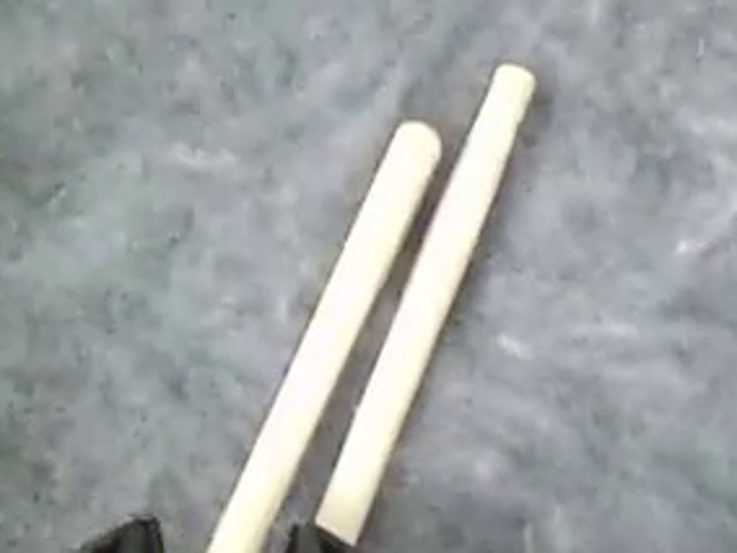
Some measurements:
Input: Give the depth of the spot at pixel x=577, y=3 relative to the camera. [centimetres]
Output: 15.6 cm
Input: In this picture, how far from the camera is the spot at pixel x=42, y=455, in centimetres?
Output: 15.2 cm
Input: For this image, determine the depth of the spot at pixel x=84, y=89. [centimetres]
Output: 15.9 cm
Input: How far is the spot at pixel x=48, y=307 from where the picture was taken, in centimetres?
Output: 15.5 cm
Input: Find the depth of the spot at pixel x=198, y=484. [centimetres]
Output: 15.1 cm
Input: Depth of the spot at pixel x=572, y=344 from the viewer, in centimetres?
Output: 15.0 cm
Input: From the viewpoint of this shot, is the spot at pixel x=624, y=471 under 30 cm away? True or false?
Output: true
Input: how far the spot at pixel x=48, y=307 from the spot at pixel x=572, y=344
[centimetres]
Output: 6.8 cm
